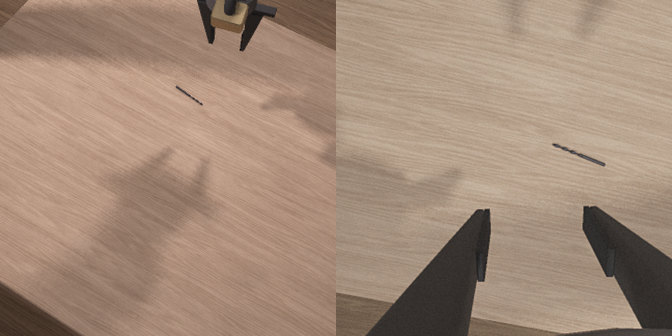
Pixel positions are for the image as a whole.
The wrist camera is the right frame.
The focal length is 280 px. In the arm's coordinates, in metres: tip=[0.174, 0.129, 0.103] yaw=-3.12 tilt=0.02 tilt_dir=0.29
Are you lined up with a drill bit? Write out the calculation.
Drill bit: at (581, 155)
Going straight down, the gripper lands at: (525, 143)
Error right in the image ≈ 0.053 m
Error up in the image ≈ -0.012 m
Image right, in the arm's axes = (cos(yaw), sin(yaw)) = (cos(-3.12), sin(-3.12)) = (-1.000, -0.022)
Image up, in the arm's axes = (-sin(yaw), cos(yaw)) = (0.022, -1.000)
Move = error right × image right + error up × image up = 0.053 × (-1.000, -0.022) + (-0.012) × (0.022, -1.000) = (-0.053, 0.011) m
Target = tip + move = (0.174, 0.129) + (-0.053, 0.011) = (0.121, 0.140) m
Length of the move = √((-0.053)² + 0.011²) = 0.054 m
Lined up (within 0.02 m)? 0.054 ≥ 0.02, so no
